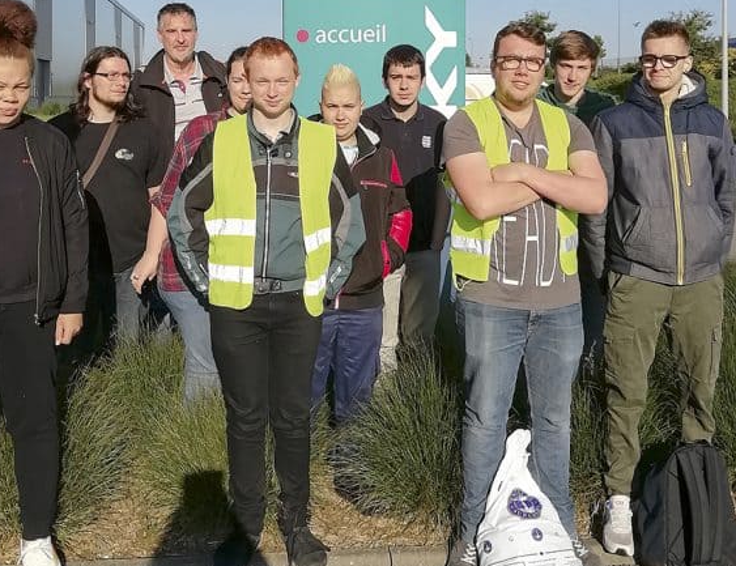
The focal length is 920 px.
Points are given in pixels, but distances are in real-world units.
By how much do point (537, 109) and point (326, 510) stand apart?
2.03 meters

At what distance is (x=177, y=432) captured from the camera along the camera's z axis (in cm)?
419

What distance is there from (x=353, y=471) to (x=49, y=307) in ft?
5.09

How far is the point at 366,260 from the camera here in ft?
14.0

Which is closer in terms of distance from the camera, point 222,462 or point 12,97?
point 12,97

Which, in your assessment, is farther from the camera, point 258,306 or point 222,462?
point 222,462

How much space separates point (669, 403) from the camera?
4.57 m

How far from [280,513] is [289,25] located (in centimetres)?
358

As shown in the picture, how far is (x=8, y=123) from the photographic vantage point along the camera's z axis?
3.35m

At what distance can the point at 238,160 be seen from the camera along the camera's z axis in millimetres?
3357

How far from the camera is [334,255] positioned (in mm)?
3602

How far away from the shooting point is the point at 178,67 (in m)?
5.14

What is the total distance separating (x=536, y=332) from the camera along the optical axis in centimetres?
345

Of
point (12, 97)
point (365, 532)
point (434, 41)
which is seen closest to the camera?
point (12, 97)

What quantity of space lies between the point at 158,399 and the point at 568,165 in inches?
93.3

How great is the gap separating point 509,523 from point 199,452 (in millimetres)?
1439

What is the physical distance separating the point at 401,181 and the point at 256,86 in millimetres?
1456

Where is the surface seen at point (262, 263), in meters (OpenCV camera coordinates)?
(-0.39, -0.07, 3.39)

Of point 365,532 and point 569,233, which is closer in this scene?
point 569,233

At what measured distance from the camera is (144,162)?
186 inches

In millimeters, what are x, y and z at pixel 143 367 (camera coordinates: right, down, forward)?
(-1181, 446, 4826)

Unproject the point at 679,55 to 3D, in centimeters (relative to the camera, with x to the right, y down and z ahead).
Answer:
(122, -89, 361)

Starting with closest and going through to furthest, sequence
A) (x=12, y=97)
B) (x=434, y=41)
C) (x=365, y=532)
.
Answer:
(x=12, y=97) → (x=365, y=532) → (x=434, y=41)
